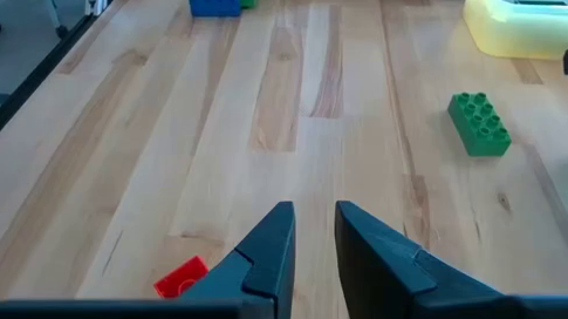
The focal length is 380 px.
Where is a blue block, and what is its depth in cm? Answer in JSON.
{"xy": [214, 0], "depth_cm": 48.9}
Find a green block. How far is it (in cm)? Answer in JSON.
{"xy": [485, 137], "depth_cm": 32.5}
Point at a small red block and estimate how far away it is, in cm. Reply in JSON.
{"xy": [180, 278], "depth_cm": 23.5}
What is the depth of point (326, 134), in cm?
35.3
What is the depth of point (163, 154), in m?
0.333
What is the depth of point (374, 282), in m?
0.076
